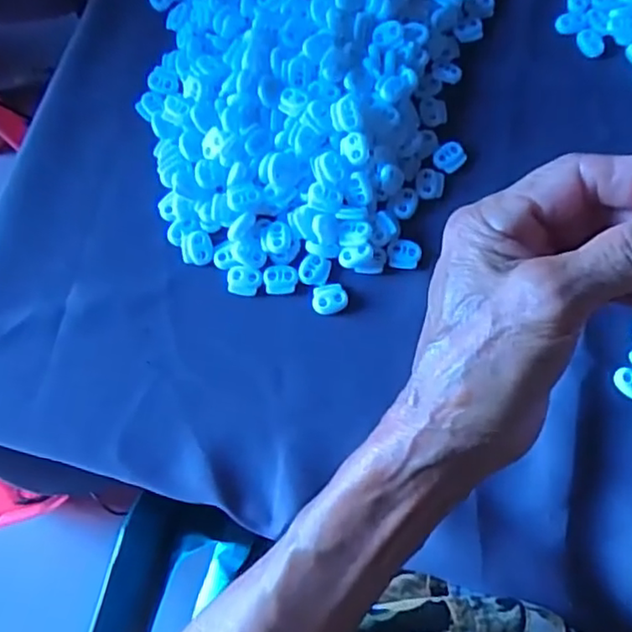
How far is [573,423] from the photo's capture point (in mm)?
382

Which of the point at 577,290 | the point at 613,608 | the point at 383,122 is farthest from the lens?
the point at 383,122

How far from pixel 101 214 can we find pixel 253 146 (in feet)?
0.365

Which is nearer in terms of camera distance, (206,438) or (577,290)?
(577,290)

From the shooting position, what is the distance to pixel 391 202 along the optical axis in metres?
0.420

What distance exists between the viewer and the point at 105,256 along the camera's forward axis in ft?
1.373

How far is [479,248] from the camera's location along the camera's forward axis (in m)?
0.212

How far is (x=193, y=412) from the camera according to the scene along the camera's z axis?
1.292 feet

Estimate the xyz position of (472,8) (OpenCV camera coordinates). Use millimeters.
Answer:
(113, -222, 455)

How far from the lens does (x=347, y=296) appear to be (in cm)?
40.8

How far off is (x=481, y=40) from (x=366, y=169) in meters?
0.142

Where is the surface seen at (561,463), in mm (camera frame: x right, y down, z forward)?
(144, 86, 377)

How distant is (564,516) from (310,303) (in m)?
0.194

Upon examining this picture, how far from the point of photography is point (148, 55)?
45.6cm

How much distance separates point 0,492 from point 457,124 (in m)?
0.753

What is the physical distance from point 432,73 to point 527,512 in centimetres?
29.5

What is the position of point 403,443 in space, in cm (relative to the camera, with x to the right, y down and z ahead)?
(3.0, 4.3, 21.8)

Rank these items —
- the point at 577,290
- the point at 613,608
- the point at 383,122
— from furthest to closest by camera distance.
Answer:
the point at 383,122 > the point at 613,608 > the point at 577,290

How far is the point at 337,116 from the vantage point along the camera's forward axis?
1.330 feet

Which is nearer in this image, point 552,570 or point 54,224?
point 552,570

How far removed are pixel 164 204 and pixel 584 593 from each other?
341 mm

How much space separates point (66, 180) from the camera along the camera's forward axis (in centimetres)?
42.9

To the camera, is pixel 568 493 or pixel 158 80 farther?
pixel 158 80
